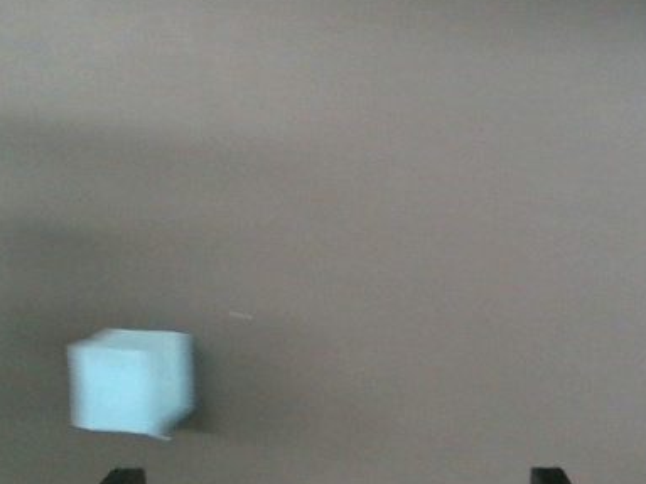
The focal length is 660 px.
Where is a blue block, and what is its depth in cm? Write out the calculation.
Pixel: (130, 375)
Opposite edges: (71, 384), (191, 384)
Apparent size = 191 − 71 = 120 px
Physical size ≈ 8.9 cm
Depth = focal length × physical size / apparent size = 660 × 8.9 / 120 = 49.0 cm
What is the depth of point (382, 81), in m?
0.470
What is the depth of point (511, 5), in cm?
45.3
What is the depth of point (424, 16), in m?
0.460
